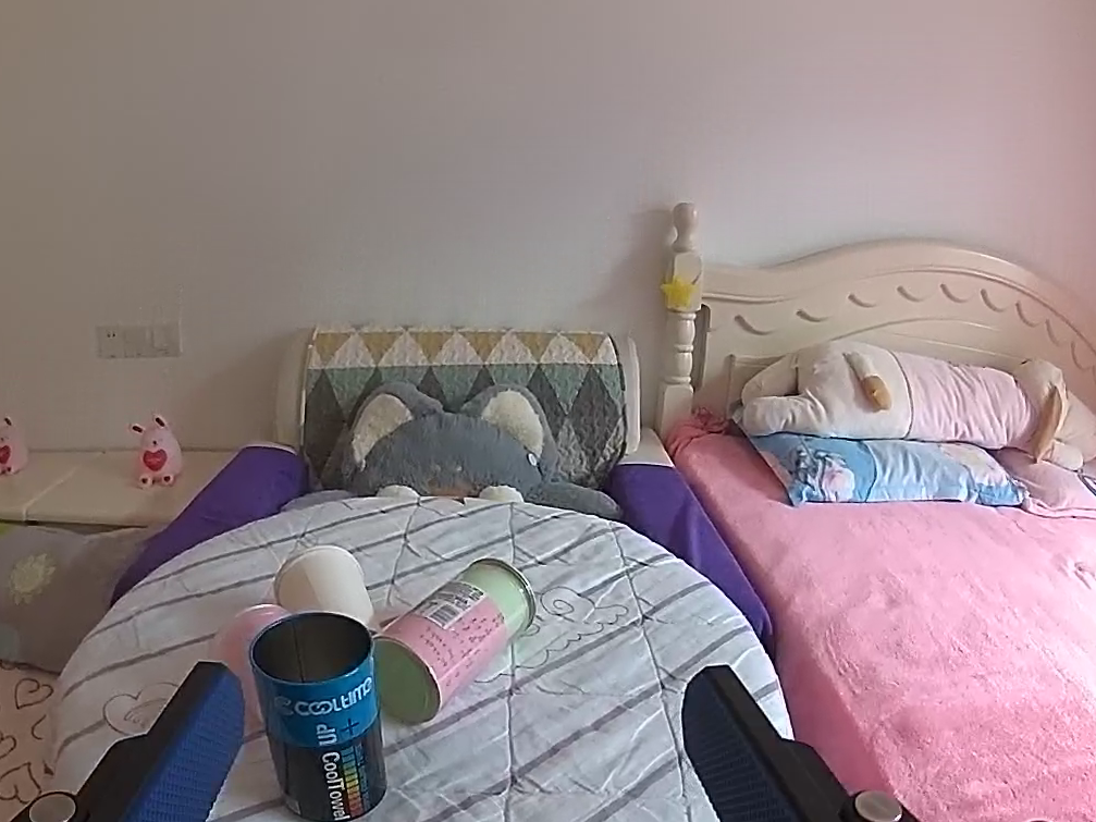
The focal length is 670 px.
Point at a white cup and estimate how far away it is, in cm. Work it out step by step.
Pixel: (318, 580)
Edges: (279, 573), (366, 587)
Size in pixels = sqrt((366 - 279)^2 + (587 - 573)^2) = 88 px
Real size: about 6.9 cm
Distance = focal length * real size / size in pixels = 670 * 6.9 / 88 = 52.5 cm
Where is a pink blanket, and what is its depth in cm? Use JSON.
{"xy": [904, 600], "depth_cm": 81.6}
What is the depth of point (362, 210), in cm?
140.7
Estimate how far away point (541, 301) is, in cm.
145.7
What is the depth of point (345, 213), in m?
1.41
